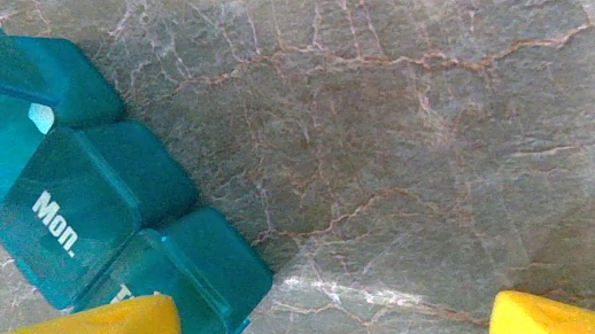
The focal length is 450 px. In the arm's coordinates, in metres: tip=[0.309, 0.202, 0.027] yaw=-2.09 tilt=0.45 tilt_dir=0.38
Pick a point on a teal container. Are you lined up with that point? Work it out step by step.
Teal container: at (95, 185)
Going straight down, the gripper lands at: (351, 288)
Error right in the image ≈ -0.047 m
Error up in the image ≈ 0.026 m
Image right, in the arm's axes = (cos(yaw), sin(yaw)) = (cos(-2.09), sin(-2.09)) = (-0.496, -0.868)
Image up, in the arm's axes = (-sin(yaw), cos(yaw)) = (0.868, -0.496)
Move = error right * image right + error up * image up = -0.047 * (-0.496, -0.868) + 0.026 * (0.868, -0.496) = (0.046, 0.028) m
New position = tip + move = (0.309, 0.202) + (0.046, 0.028) = (0.355, 0.230) m
Distance to move = sqrt(0.046^2 + 0.028^2) = 0.054 m
Lined up (within 0.02 m)? 0.054 >= 0.02, so no
